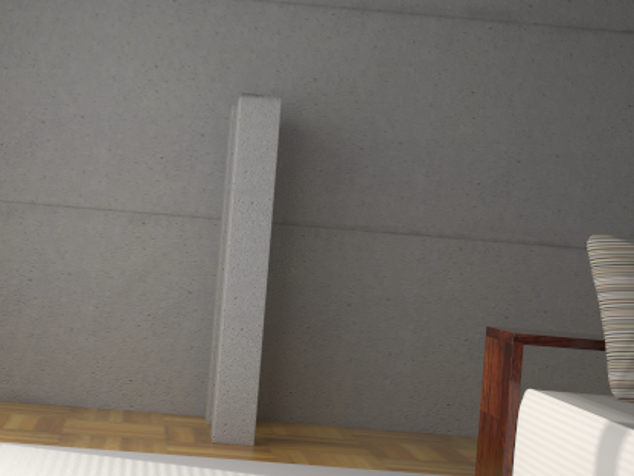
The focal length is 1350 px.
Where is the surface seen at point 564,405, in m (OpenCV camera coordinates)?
(0.83, 0.57, 4.69)

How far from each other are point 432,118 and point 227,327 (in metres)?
1.88

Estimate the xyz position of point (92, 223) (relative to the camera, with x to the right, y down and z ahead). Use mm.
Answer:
(-1235, -79, 7326)

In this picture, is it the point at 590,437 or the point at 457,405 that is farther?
the point at 457,405

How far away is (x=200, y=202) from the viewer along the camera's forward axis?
7.40 m

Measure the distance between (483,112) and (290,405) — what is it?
195cm

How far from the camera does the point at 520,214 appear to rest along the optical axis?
7636mm

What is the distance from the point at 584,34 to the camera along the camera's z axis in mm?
7675

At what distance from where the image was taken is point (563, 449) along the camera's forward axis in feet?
15.0

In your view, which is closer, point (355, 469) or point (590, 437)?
point (590, 437)

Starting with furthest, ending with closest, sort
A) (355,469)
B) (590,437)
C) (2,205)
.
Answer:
(2,205) > (355,469) > (590,437)

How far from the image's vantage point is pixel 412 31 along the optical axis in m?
7.55

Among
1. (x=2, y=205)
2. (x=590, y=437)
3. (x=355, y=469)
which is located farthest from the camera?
(x=2, y=205)

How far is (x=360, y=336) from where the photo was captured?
7520 mm

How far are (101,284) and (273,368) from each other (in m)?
1.06

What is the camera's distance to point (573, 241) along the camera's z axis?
25.2 ft

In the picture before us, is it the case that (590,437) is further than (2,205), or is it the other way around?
(2,205)

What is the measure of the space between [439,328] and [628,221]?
1.22m

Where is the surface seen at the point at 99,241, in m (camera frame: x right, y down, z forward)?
(-1.19, 0.02, 7.33)

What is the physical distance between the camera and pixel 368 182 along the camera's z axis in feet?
24.7

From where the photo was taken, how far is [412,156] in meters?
7.55

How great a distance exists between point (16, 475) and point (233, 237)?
1.77 meters

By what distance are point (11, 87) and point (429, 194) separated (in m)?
2.38
